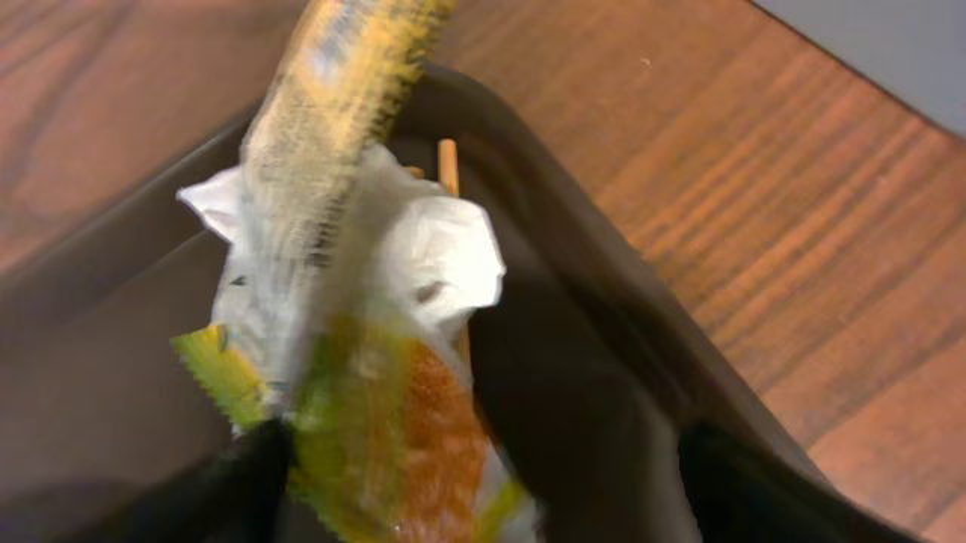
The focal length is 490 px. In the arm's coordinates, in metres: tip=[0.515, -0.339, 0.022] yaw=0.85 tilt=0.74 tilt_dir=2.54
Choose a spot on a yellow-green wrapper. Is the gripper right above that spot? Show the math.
Yellow-green wrapper: pixel (363, 383)
Going straight down, the gripper lands at: (481, 445)
Gap right in the picture ≈ -0.018 m
Gap up in the picture ≈ 0.010 m
Picture right, in the arm's axes = (cos(yaw), sin(yaw)) = (cos(0.85), sin(0.85)) = (0.660, 0.751)
Picture up, in the arm's axes = (-sin(yaw), cos(yaw)) = (-0.751, 0.660)
Move = gap right × picture right + gap up × picture up = -0.018 × (0.660, 0.751) + 0.010 × (-0.751, 0.660) = (-0.019, -0.007) m
Goal = tip + move = (0.515, -0.339) + (-0.019, -0.007) = (0.496, -0.346) m
Length of the move = √((-0.019)² + (-0.007)²) = 0.02025 m
Lined up (within 0.02 m)? 0.02025 ≥ 0.02, so no
